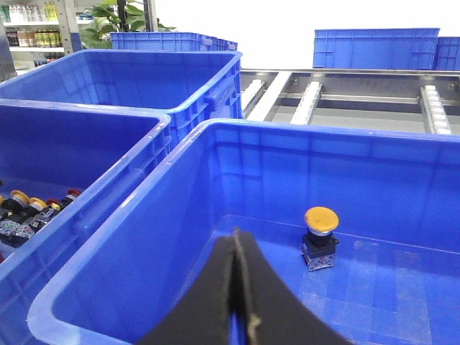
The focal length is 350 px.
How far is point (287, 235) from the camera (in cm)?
48.2
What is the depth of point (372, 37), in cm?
112.0
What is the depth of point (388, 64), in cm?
114.0
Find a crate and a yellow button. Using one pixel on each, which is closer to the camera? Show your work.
Crate: at (355, 48), depth ≈ 115.2 cm
Yellow button: at (321, 218), depth ≈ 40.1 cm
Compare the depths: 40.1 < 115.2
Closer: yellow button
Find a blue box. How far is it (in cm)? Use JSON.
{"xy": [99, 151], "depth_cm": 54.3}
